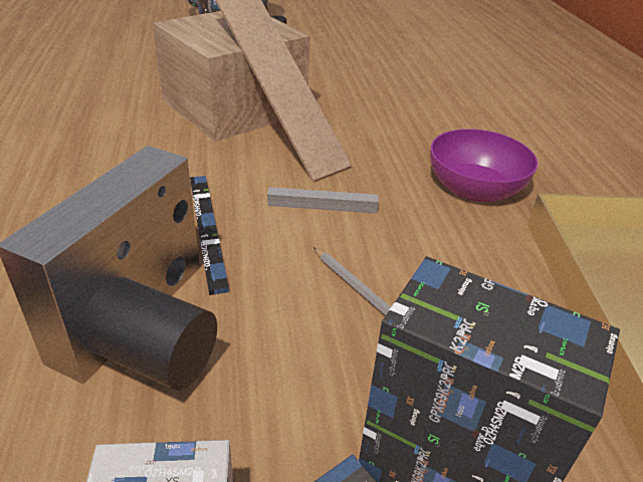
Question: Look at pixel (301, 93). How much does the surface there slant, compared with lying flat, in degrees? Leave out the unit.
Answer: 37

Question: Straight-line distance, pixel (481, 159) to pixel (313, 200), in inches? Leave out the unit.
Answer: 7

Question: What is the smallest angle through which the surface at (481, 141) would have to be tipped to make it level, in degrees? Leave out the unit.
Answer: 75

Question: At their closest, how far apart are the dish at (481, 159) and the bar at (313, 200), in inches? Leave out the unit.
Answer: 2

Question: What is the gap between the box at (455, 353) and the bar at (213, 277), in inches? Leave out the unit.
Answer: 5

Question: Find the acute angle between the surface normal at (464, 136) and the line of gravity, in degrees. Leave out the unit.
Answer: 81

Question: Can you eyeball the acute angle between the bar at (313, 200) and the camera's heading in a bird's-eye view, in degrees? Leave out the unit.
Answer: 89

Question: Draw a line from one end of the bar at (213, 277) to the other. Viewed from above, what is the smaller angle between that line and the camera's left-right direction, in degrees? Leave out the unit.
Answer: 75

